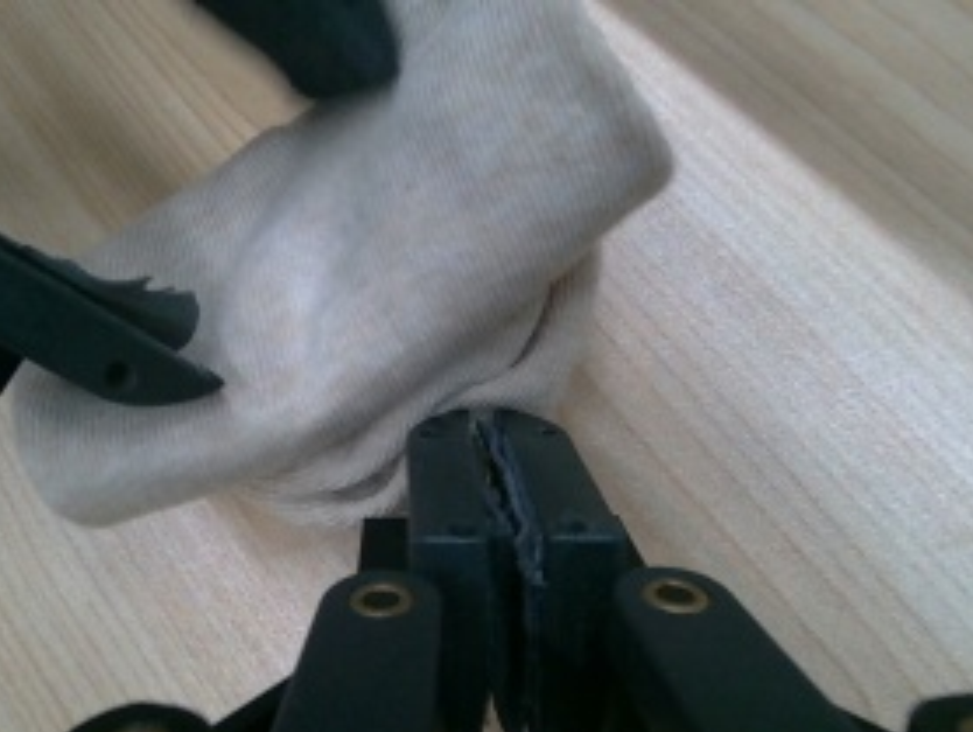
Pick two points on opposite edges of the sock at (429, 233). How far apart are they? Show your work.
Actual size ≈ 8.7 cm
Edge pixels: (81, 523), (626, 71)
Size in the image = √((626 - 81)² + (523 - 71)²) = 708 px
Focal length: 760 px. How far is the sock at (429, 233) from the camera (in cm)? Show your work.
Distance from the camera = focal length × actual size / size in the image = 760 × 8.7 / 708 = 9.3 cm
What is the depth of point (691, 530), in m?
0.108
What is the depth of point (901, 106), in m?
0.117
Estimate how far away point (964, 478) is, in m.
0.103
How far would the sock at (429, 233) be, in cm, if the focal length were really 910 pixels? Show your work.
Distance from the camera = focal length × actual size / size in the image = 910 × 8.7 / 708 = 11.2 cm
